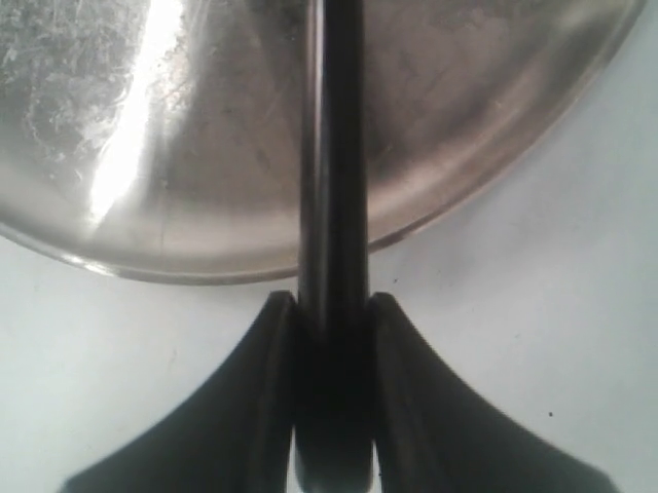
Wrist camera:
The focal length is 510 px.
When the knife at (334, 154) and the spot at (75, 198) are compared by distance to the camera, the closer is the knife at (334, 154).
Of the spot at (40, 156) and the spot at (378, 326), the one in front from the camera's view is the spot at (378, 326).
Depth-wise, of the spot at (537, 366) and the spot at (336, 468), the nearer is the spot at (336, 468).
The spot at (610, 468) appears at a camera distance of 6 in.
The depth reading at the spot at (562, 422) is 6 in.
